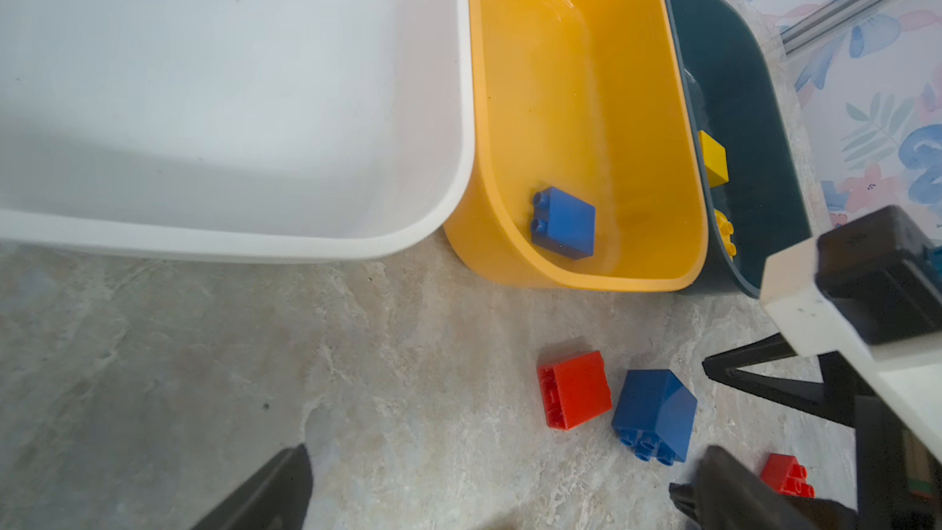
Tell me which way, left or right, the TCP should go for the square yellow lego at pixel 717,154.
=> Right
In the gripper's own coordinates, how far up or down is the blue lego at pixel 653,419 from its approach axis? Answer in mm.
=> 105 millimeters down
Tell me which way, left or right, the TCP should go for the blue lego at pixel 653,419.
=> Right
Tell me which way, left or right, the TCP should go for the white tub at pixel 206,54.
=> Left
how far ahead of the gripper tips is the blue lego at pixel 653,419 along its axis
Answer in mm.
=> About 102 millimeters
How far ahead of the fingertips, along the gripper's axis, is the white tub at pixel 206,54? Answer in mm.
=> About 123 millimeters
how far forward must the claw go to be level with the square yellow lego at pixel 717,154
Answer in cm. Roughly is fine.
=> About 28 centimeters
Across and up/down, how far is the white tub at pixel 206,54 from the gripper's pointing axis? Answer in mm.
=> 122 millimeters left; 76 millimeters up
